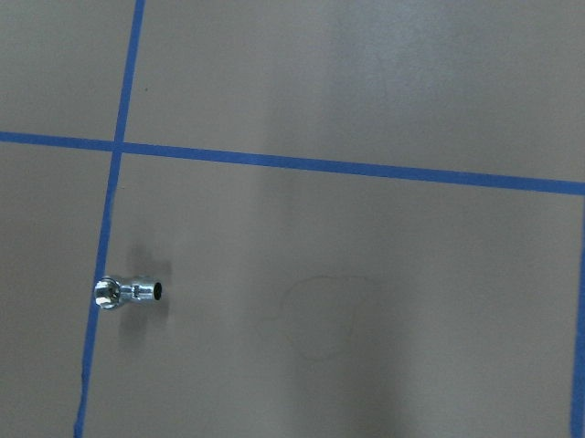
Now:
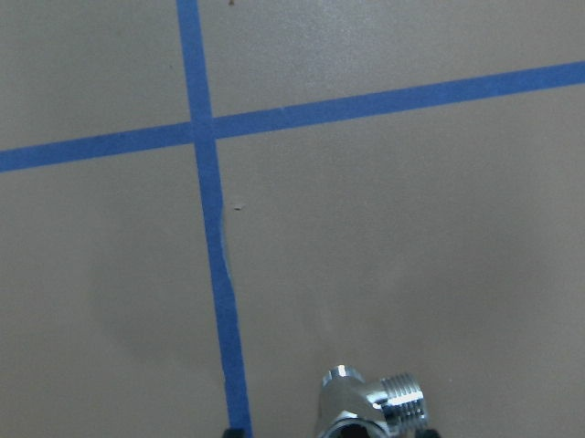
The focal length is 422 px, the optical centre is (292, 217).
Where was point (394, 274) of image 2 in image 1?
[183, 238]
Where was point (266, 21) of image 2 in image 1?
[161, 101]
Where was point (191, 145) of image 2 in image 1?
[110, 152]
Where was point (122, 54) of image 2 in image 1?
[94, 102]
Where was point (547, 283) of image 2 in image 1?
[252, 263]
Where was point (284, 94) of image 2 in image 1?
[159, 139]
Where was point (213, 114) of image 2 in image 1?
[124, 140]
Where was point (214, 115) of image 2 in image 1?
[124, 141]
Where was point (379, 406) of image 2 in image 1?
[134, 284]
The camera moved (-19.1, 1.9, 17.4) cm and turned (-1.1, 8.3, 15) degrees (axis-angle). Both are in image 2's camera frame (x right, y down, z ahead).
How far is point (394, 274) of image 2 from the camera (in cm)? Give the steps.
Match in image 1: (183, 238)
Lens distortion: small
With the camera's turn undone = (183, 238) rotated by (1.1, -8.3, -15) degrees = (124, 268)
Disparity in x = 124 - 394 = -270 px
Pixels from centre = 124 - 292 = -168 px
Depth = (focal length * move right - pixels from centre * move ahead) / disparity = (422 * (-19.1) - (-168) * 17.4) / (-270) = (-8060.2 - (-2923.2)) / (-270) = -5137 / (-270) = 19.0 cm
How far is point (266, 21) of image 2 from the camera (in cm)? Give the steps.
Match in image 1: (161, 101)
Lens distortion: small
With the camera's turn undone = (161, 101) rotated by (1.1, -8.3, -15) degrees = (61, 134)
Disparity in x = 61 - 266 = -205 px
Pixels from centre = 61 - 292 = -231 px
Depth = (focal length * move right - pixels from centre * move ahead) / disparity = (422 * (-19.1) - (-231) * 17.4) / (-205) = (-8060.2 - (-4019.4)) / (-205) = -4040.8 / (-205) = 19.7 cm
